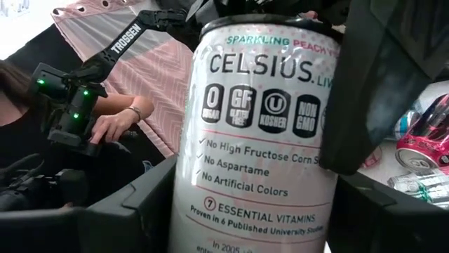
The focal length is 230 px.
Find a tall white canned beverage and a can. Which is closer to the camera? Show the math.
Tall white canned beverage: pixel (255, 188), depth ≈ 6.2 cm
Can: pixel (423, 146), depth ≈ 30.3 cm
Depths: 6.2 < 30.3
Closer: tall white canned beverage
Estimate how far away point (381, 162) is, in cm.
38.9
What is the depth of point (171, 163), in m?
0.088
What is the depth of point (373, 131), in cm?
6.3
